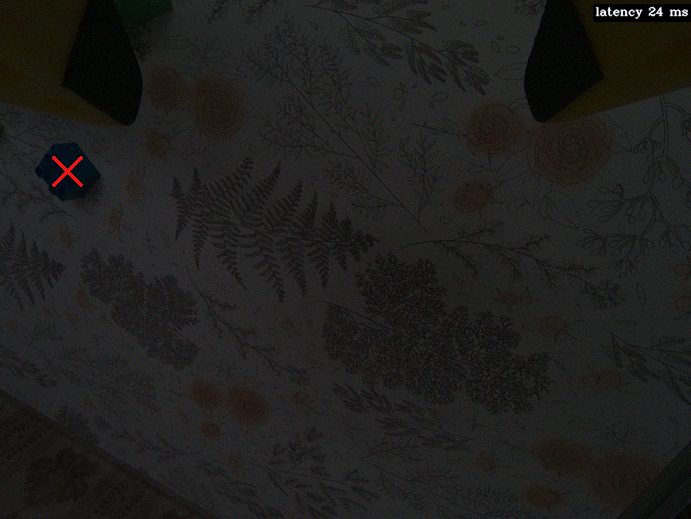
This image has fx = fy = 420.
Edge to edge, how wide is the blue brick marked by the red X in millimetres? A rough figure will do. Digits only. 36
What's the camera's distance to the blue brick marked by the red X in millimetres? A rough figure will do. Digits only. 312
